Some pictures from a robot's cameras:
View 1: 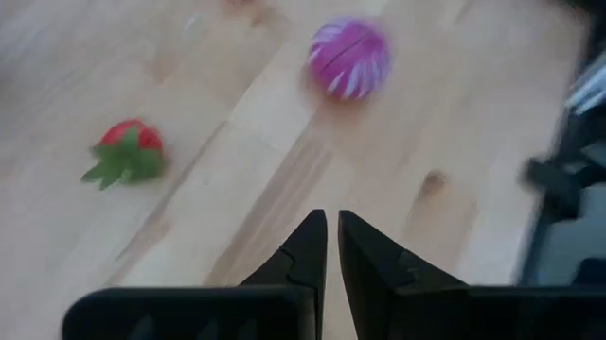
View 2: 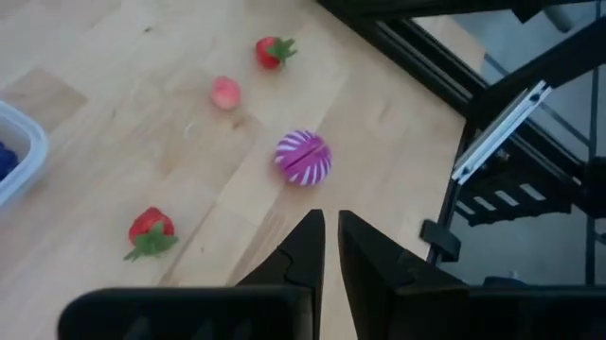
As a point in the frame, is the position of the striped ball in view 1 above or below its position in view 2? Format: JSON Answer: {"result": "above"}
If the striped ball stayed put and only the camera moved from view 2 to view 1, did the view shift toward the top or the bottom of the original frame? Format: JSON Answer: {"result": "the bottom"}
